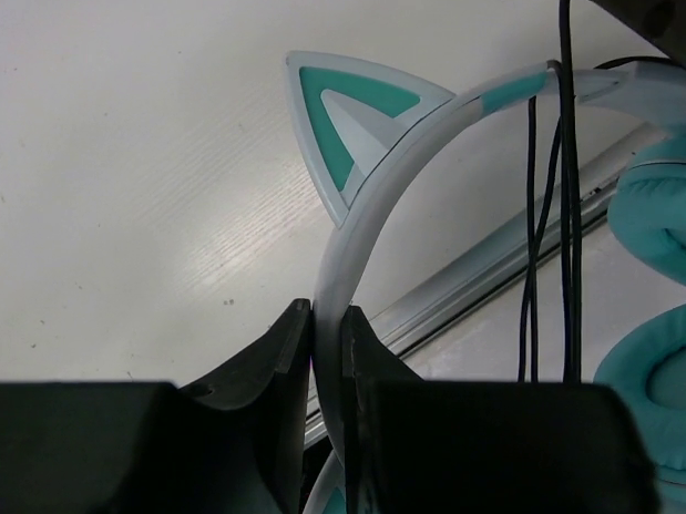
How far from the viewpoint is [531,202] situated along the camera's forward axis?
13.09 inches

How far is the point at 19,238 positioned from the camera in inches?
14.63

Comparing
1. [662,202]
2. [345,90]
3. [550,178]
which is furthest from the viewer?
[550,178]

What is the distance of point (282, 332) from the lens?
112 mm

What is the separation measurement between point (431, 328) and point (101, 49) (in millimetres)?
343

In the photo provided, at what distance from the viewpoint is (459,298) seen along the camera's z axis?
35.1 cm

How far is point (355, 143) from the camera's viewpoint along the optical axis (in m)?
0.12

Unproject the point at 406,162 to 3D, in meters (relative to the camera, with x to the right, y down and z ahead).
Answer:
(0.018, -0.027, 0.124)

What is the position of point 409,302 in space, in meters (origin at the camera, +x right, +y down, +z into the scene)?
(0.054, 0.038, 0.355)

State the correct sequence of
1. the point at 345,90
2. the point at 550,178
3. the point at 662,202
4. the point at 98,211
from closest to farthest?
the point at 345,90
the point at 662,202
the point at 550,178
the point at 98,211

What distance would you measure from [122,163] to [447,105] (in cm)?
30.9

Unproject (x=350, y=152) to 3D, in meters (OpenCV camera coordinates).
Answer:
(0.002, -0.030, 0.124)

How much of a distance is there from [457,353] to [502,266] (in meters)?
0.08

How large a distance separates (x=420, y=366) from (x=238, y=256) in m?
0.18

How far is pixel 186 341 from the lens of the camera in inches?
14.82

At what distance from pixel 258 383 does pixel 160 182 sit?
1.036ft

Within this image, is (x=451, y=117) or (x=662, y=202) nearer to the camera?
(x=451, y=117)

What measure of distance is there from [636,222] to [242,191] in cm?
27.2

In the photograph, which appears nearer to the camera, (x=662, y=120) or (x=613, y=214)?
(x=662, y=120)

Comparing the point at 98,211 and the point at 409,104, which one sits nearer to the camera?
the point at 409,104

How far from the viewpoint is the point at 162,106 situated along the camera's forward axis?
343 millimetres

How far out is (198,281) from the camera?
36.6 centimetres

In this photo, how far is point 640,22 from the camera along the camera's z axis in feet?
0.33
